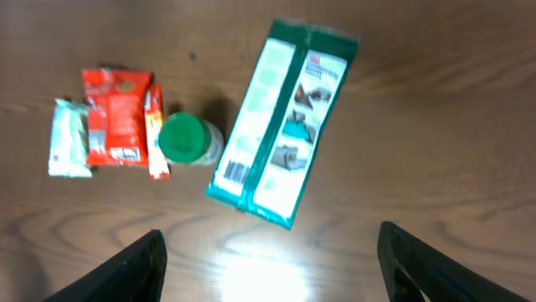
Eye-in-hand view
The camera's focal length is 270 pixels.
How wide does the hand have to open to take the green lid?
0.065 meters.

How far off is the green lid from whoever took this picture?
0.351 meters.

